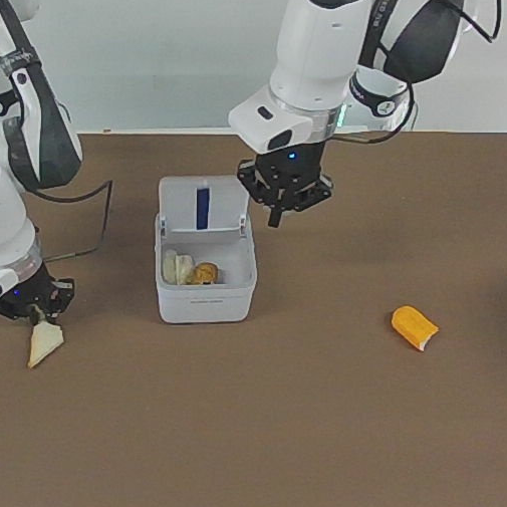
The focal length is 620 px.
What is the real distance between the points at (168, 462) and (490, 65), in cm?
168.1
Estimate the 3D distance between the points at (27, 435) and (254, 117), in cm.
54.7
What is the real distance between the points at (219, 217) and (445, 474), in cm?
49.1
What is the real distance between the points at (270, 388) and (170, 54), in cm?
122.7
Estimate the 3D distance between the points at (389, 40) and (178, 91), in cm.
135.0
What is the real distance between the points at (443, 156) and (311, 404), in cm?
60.0
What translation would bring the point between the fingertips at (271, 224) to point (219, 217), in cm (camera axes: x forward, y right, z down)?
9.4, -7.0, -1.5
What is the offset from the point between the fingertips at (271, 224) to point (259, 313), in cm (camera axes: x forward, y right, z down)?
13.2, -0.2, 14.0
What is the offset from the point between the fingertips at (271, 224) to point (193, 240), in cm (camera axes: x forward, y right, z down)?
17.0, -11.0, 1.9
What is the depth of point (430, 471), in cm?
86.2
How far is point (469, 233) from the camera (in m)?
1.104
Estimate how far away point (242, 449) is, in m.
0.876
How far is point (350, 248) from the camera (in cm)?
108.6
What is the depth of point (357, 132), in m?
1.378
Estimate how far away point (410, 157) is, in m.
1.211
